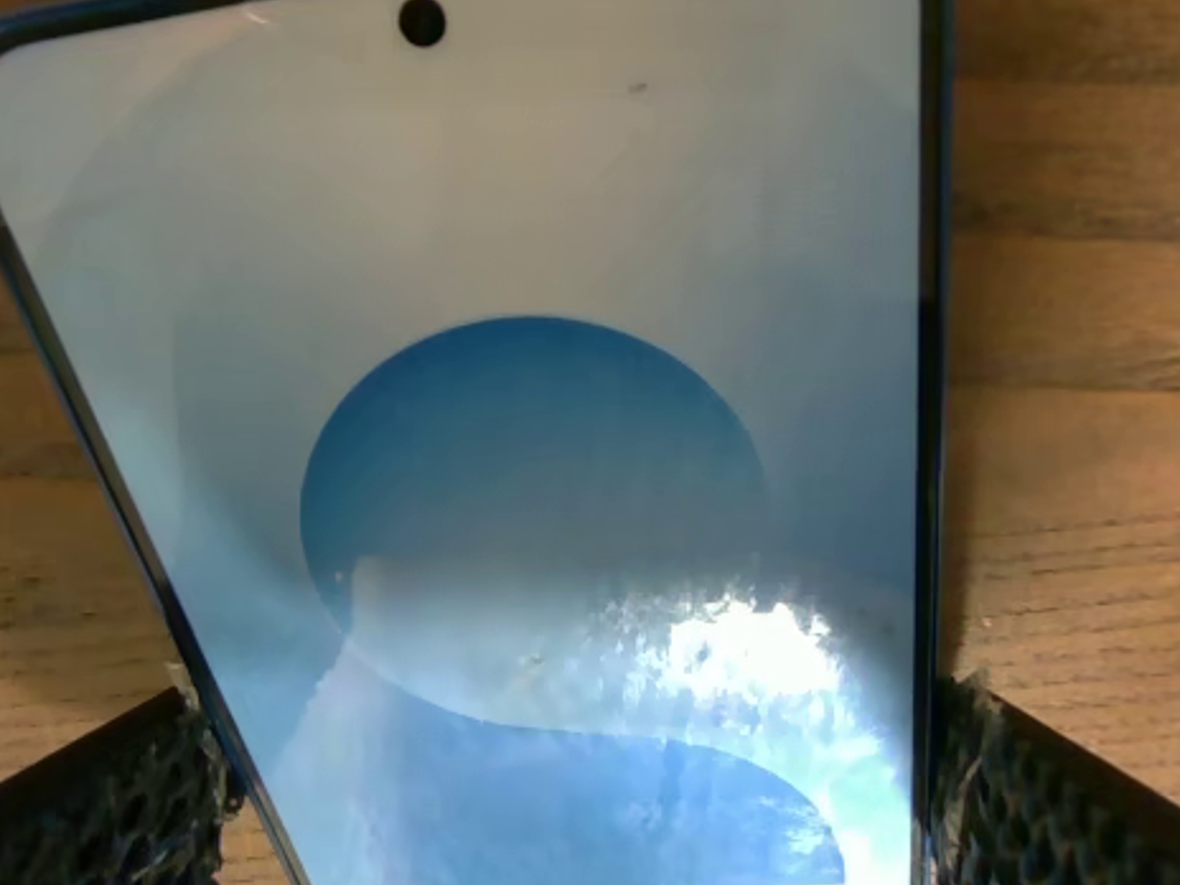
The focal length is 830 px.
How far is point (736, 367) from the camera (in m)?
0.08
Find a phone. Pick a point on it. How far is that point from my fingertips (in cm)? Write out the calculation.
Where the fingertips would meet: pixel (582, 733), depth ≈ 9.5 cm
Phone: pixel (469, 247), depth ≈ 7.3 cm
Ahead = object depth − fingertip depth = 7.3 − 9.5 = -2.2 cm
Right of the fingertips ≈ -1.0 cm
Down from the fingertips ≈ -5.1 cm
Straight-line distance = √(ahead² + right² + down²) = √((-2.2)² + (-1.0)² + (-5.1)²) = 5.6 cm
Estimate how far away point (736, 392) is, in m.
0.08
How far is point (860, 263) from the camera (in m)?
0.07
